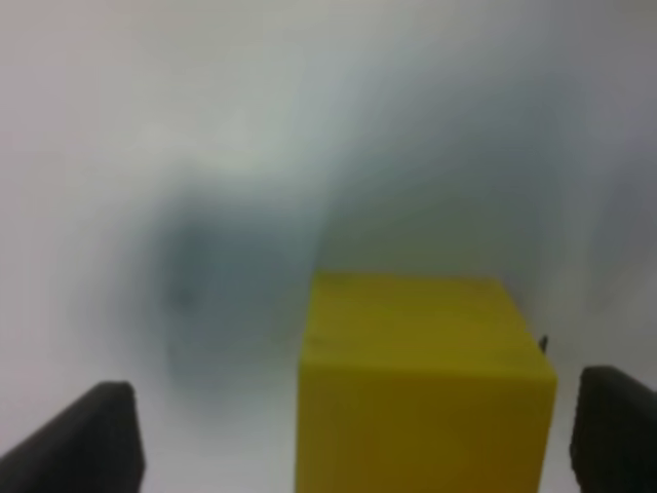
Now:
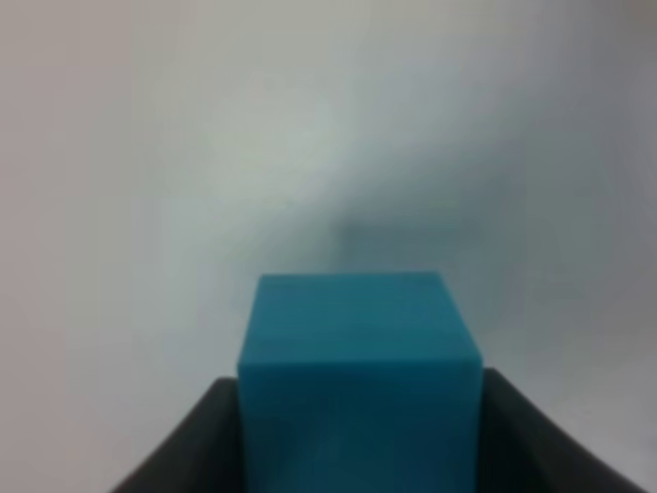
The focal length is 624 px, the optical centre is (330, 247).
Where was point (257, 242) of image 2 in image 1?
out of view
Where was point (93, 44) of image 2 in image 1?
out of view
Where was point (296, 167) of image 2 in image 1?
out of view
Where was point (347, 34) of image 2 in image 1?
out of view
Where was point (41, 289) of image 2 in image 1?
out of view
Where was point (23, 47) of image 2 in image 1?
out of view
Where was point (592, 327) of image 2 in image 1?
out of view
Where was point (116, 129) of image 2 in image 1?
out of view
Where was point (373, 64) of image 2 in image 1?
out of view
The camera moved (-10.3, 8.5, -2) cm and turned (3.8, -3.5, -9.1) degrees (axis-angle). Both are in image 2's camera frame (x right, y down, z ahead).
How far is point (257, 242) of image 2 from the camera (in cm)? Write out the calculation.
Match in image 1: out of view, so can't triangulate
Depth ≈ 18.5 cm
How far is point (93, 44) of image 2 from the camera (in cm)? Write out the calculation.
Match in image 1: out of view, so can't triangulate
Depth ≈ 17.6 cm
